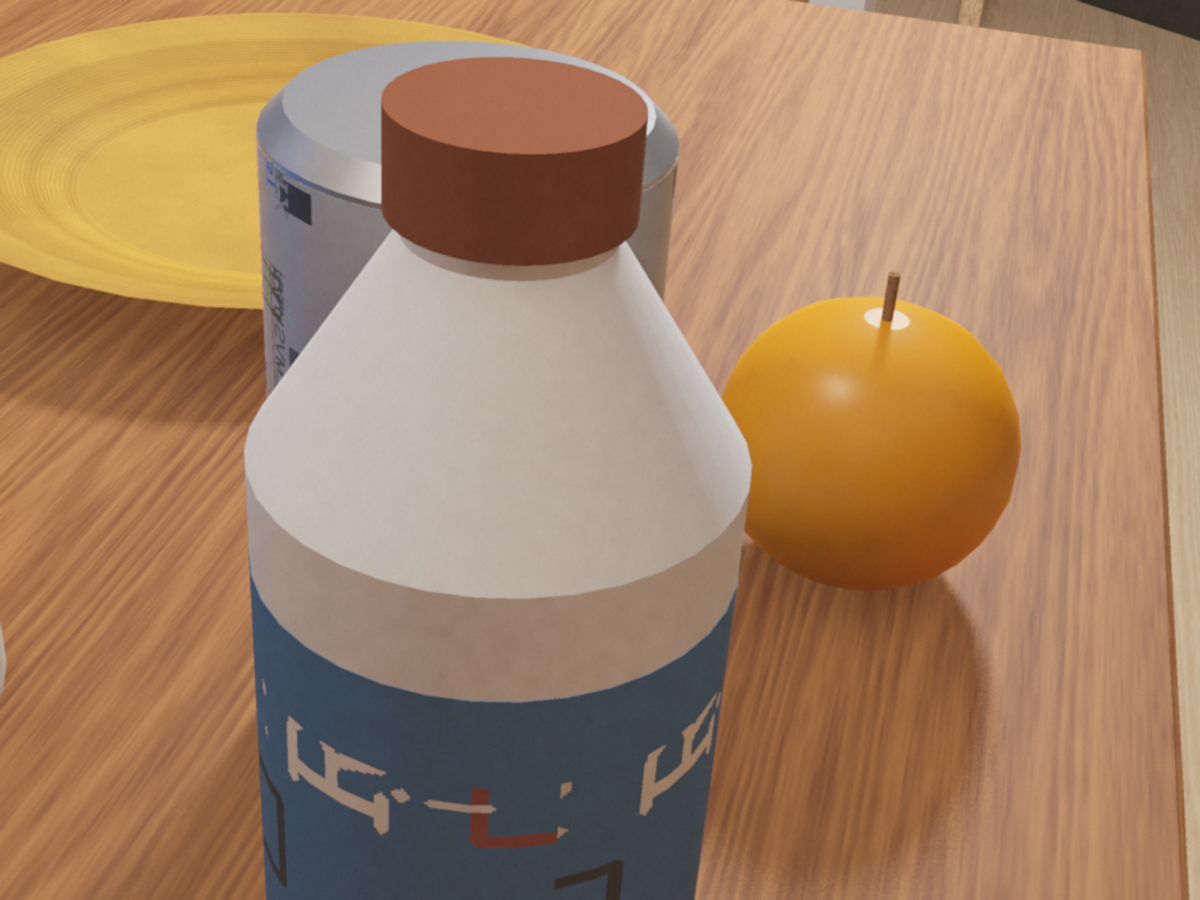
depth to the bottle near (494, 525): 19.0 centimeters
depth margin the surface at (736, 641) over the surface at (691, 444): 15.3 centimeters
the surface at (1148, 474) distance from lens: 42.2 centimeters
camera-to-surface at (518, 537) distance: 19.0 centimeters
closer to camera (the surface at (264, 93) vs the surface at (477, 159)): the surface at (477, 159)
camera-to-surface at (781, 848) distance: 30.5 centimeters
